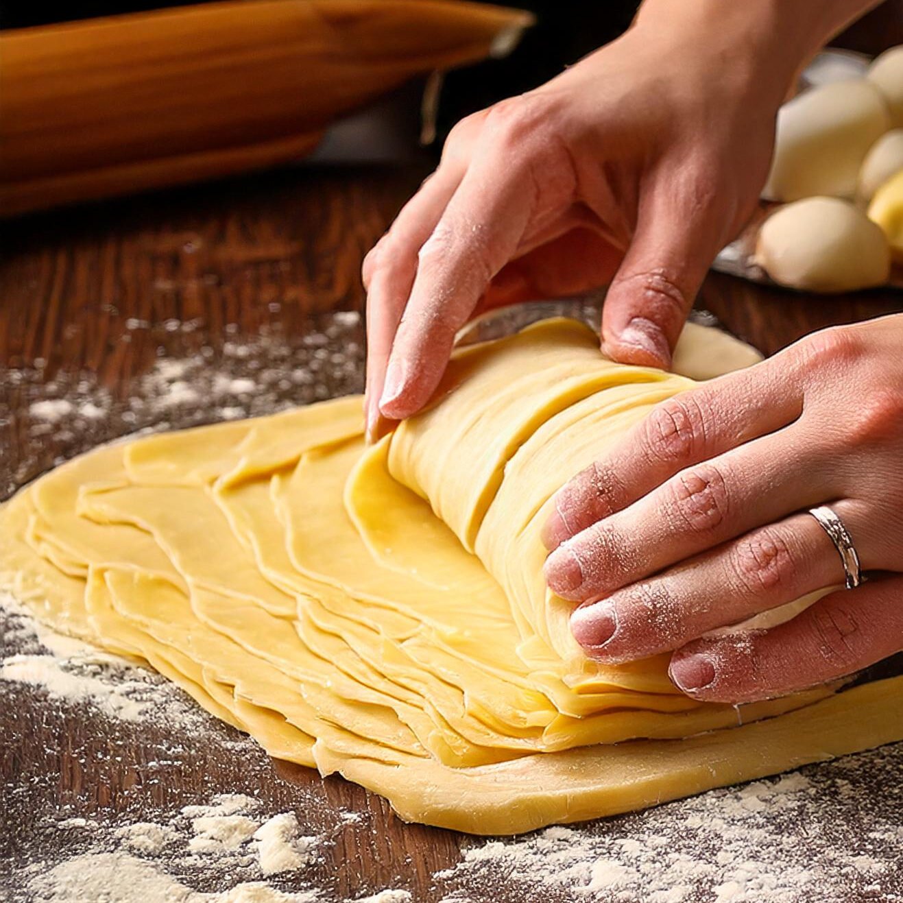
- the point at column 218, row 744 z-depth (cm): 46.0
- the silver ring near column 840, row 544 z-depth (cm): 41.8
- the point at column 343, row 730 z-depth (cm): 45.4
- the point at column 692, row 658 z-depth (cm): 42.8
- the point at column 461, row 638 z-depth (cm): 47.0
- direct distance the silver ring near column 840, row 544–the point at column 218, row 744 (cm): 15.3
